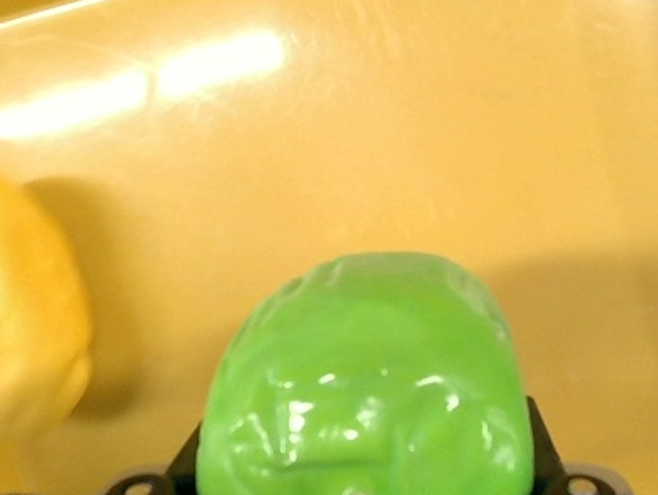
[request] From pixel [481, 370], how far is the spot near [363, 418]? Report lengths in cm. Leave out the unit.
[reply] 2.2
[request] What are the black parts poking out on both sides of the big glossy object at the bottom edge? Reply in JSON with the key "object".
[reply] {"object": "gripper fingers"}
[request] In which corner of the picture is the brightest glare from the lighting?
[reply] The brightest glare is in the top left corner.
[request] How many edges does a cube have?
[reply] A cube has 12 edges.
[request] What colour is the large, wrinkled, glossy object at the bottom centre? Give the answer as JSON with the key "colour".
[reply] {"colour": "green"}
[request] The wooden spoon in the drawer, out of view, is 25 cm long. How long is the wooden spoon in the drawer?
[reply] The wooden spoon is 25 cm long.
